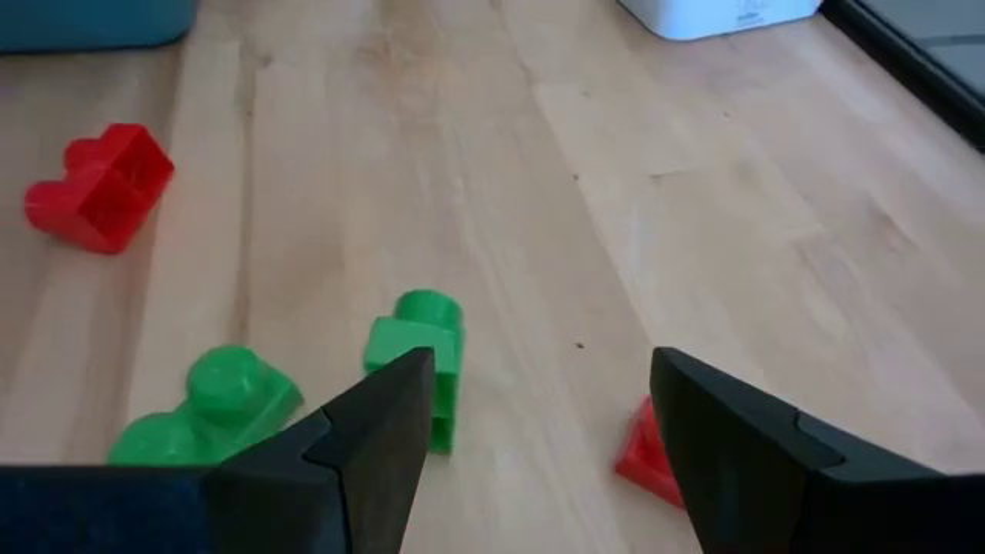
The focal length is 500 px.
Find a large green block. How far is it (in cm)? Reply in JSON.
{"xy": [243, 399], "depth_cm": 18.2}
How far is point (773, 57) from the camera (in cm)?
40.5
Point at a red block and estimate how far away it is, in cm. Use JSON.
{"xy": [90, 208], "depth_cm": 23.2}
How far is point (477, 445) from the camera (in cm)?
21.1
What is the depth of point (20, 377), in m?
0.212
